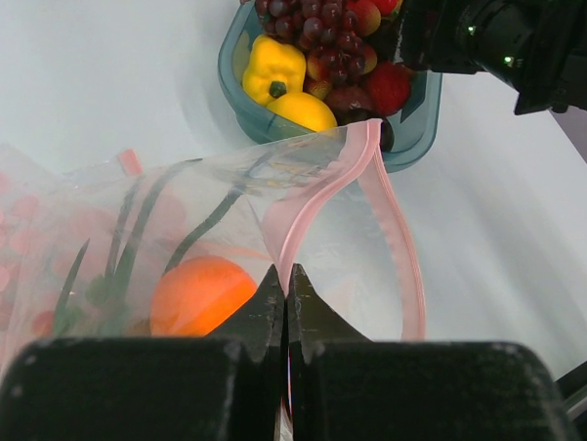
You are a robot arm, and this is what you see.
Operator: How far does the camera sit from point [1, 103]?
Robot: That's 38.0 cm.
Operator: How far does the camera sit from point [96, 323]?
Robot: That's 32.3 cm.
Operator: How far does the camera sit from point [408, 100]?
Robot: That's 47.9 cm.
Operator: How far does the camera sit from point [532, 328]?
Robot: That's 43.8 cm.
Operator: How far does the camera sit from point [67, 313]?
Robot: That's 32.1 cm.
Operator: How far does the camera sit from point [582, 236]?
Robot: That's 52.1 cm.
